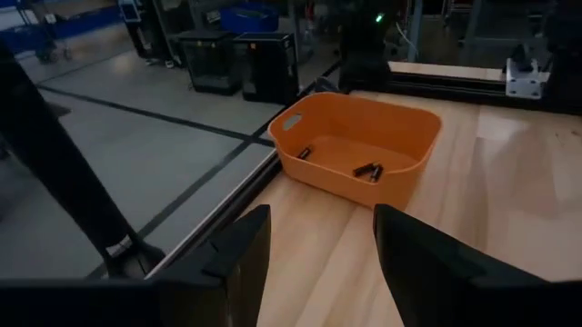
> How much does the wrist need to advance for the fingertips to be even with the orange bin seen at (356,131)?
35.6 centimetres.
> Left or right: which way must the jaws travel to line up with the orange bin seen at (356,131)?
Right.
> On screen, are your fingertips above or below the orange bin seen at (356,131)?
Below.
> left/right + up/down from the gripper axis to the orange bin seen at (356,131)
Right: 8.9 centimetres, down: 5.1 centimetres.
